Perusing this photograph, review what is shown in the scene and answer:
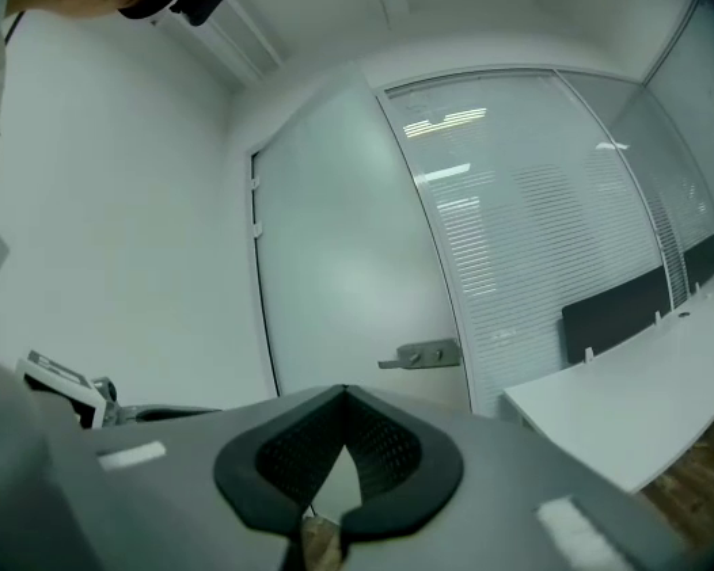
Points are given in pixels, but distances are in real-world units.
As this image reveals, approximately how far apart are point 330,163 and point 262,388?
1190 mm

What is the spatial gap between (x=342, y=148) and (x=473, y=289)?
2.967 feet

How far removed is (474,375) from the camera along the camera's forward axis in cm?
67.8

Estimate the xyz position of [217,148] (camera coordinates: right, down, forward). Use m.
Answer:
(-1.008, -1.016, 1.153)

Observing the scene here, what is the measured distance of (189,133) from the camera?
915mm

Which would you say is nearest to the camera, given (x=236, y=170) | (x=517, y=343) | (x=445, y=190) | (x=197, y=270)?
(x=517, y=343)

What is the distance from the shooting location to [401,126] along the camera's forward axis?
0.850 meters

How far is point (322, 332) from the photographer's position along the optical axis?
34.32 inches

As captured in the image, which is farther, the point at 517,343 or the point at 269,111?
the point at 269,111

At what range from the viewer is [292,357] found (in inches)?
35.30

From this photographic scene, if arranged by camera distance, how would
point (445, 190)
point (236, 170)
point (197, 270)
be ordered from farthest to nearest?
point (236, 170) → point (197, 270) → point (445, 190)

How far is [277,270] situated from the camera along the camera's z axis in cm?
96.2

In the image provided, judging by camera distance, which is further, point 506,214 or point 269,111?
point 269,111

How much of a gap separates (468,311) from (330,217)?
2.317 feet

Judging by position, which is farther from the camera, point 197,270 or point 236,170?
point 236,170

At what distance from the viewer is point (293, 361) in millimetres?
894

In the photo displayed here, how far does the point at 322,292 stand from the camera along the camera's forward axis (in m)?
0.890

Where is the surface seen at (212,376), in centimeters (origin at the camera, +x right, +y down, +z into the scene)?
(-70.9, 45.1, 82.6)

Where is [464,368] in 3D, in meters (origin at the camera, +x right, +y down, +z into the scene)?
(0.412, 0.313, 0.703)

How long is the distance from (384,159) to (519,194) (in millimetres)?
609

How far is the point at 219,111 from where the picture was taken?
46.48 inches

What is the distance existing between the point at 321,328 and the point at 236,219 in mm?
816

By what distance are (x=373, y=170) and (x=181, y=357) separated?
123.3 centimetres
